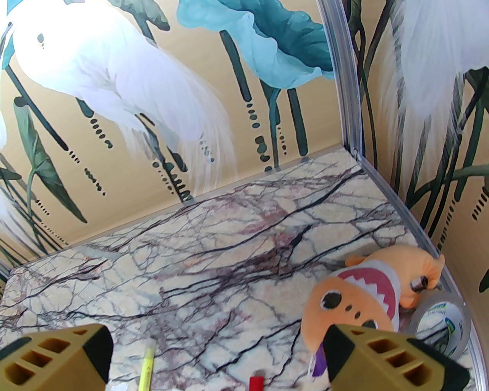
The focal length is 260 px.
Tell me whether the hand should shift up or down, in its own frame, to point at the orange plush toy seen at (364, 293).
down
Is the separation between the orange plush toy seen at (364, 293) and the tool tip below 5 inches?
no
